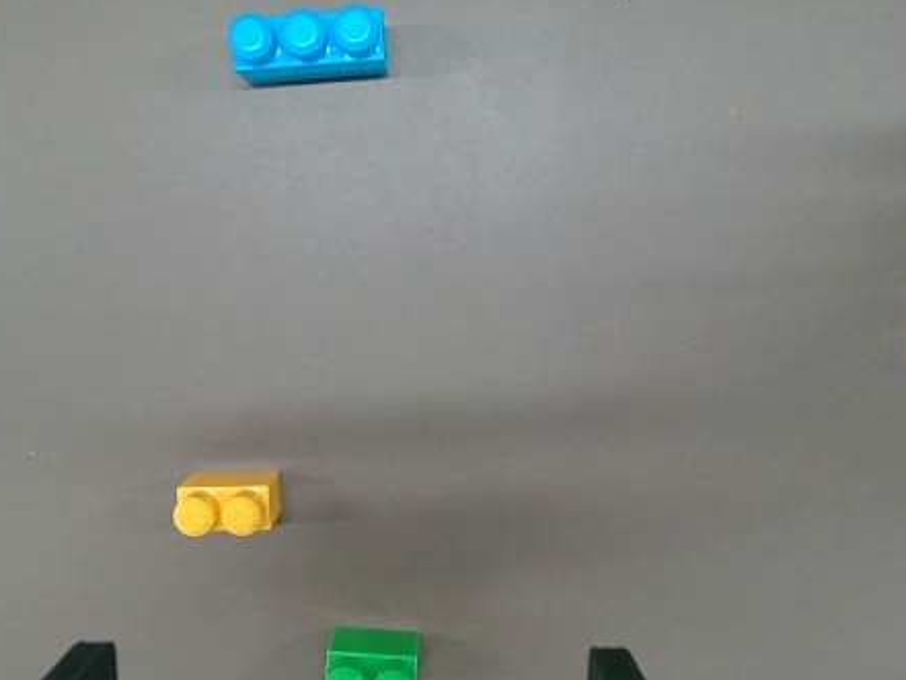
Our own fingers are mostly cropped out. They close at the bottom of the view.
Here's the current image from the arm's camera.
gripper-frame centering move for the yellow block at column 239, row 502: 3.9 in left / 2.3 in down
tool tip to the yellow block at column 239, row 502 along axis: 13.8 in
